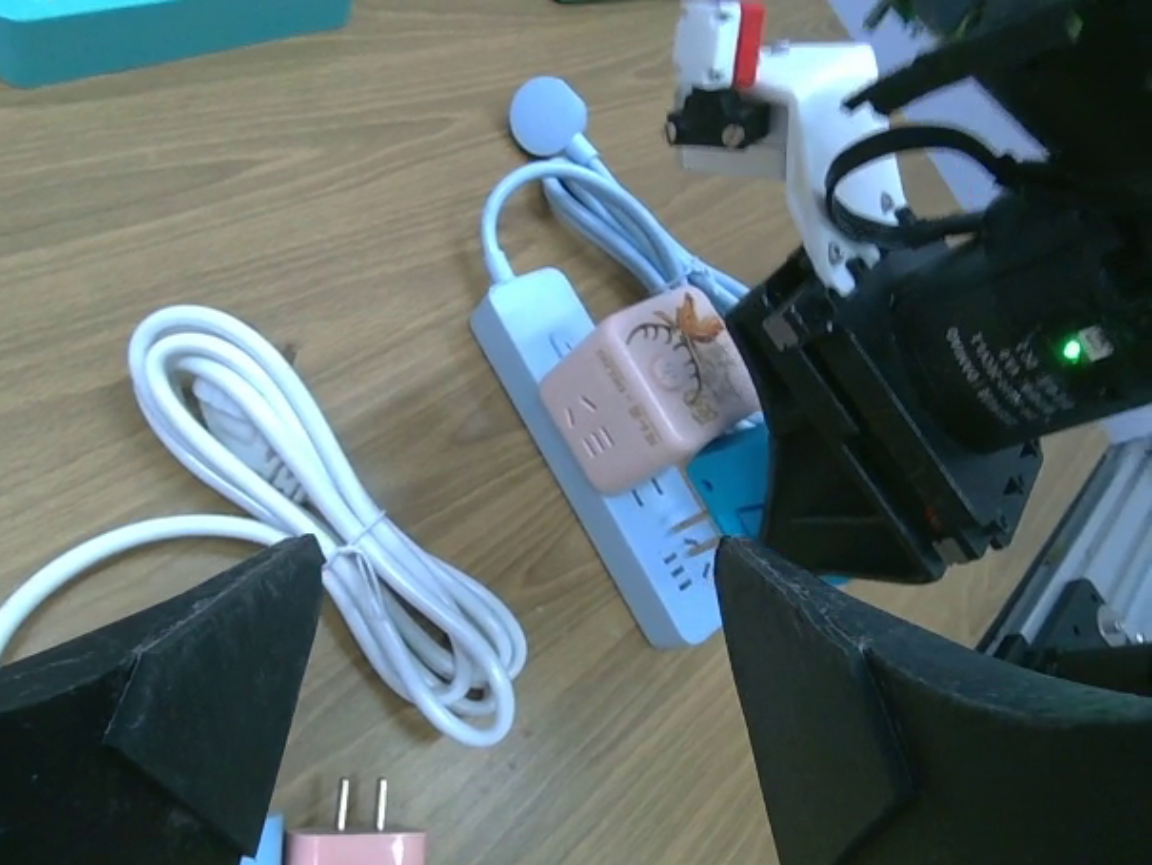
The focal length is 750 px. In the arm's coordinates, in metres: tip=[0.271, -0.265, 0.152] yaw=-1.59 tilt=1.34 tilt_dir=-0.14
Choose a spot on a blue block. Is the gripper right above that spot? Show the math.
Blue block: pixel (37, 42)
Where the gripper would land: (349, 660)
Gap right in the picture ≈ -0.141 m
Gap up in the picture ≈ 0.201 m
Picture right, in the arm's axes = (cos(yaw), sin(yaw)) = (cos(-1.59), sin(-1.59)) = (-0.019, -1.000)
Picture up, in the arm's axes = (-sin(yaw), cos(yaw)) = (1.000, -0.019)
Move = gap right · picture right + gap up · picture up = -0.141 · (-0.019, -1.000) + 0.201 · (1.000, -0.019) = (0.204, 0.137) m
Target = tip + move = (0.271, -0.265) + (0.204, 0.137) = (0.475, -0.128) m
Distance to move = √(0.204² + 0.137²) = 0.246 m
Lined up (within 0.02 m)? 0.246 ≥ 0.02, so no
